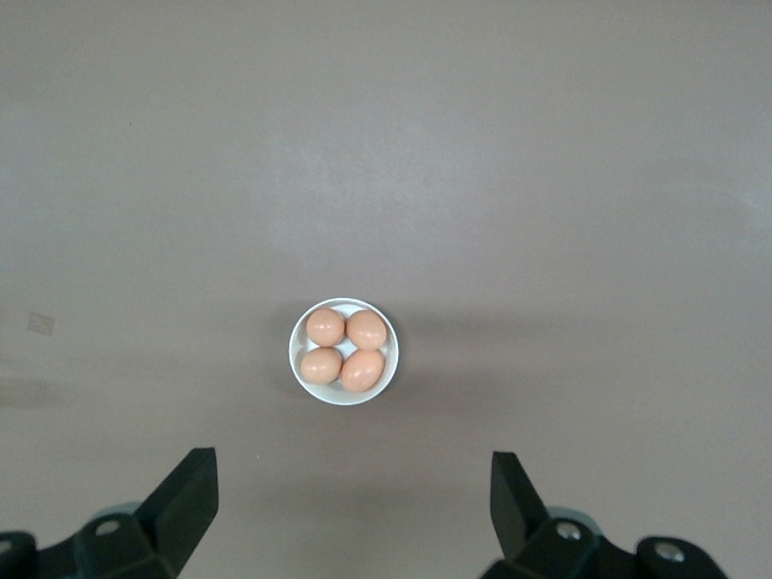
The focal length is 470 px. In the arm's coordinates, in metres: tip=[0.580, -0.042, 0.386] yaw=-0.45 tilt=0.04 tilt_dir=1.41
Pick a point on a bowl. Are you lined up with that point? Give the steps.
Bowl: pixel (341, 351)
Going straight down, the gripper lands at: (379, 321)
Error right in the picture: about -0.044 m
Error up in the picture: about -0.038 m
Picture right, in the arm's axes = (cos(yaw), sin(yaw)) = (cos(-0.45), sin(-0.45)) = (0.900, -0.435)
Picture up, in the arm's axes = (-sin(yaw), cos(yaw)) = (0.435, 0.900)
Move = error right * picture right + error up * picture up = -0.044 * (0.900, -0.435) + (-0.038) * (0.435, 0.900) = (-0.056, -0.015) m
Target = tip + move = (0.580, -0.042) + (-0.056, -0.015) = (0.524, -0.057) m
Distance to move = sqrt((-0.056)^2 + (-0.015)^2) = 0.058 m
Lined up (within 0.02 m)? 0.058 >= 0.02, so no
